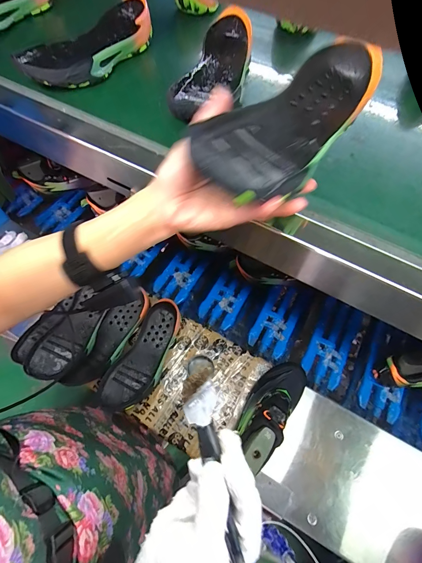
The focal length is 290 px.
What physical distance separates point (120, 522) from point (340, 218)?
0.485 m

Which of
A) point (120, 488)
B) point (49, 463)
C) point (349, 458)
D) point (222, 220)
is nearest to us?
point (222, 220)

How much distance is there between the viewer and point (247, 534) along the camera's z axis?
24.5cm

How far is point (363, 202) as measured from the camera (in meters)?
0.375

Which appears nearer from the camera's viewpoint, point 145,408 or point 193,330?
point 145,408

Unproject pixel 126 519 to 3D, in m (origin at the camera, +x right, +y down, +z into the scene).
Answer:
(-0.116, 0.326, 0.394)

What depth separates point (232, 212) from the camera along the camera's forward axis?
0.289 metres

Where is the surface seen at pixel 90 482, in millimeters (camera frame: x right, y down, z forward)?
(-151, 251, 359)

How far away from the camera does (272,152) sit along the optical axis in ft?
0.920

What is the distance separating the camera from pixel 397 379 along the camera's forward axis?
60.4cm

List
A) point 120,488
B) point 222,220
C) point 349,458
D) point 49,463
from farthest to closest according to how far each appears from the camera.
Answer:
point 349,458, point 120,488, point 49,463, point 222,220

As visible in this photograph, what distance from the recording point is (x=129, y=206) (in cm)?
30.8

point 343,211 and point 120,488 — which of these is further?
point 120,488

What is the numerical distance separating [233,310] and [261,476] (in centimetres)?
35.1

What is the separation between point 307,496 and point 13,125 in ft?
2.709

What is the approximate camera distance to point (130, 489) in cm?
44.9

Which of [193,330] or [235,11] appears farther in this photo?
[193,330]

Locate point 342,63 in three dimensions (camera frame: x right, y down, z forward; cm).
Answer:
(14.6, -24.1, 31.8)

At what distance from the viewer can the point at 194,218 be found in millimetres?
293

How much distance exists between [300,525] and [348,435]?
0.186m

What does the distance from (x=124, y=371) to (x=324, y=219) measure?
491mm

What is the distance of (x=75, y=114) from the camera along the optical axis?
16.93 inches

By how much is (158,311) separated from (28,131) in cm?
40.7
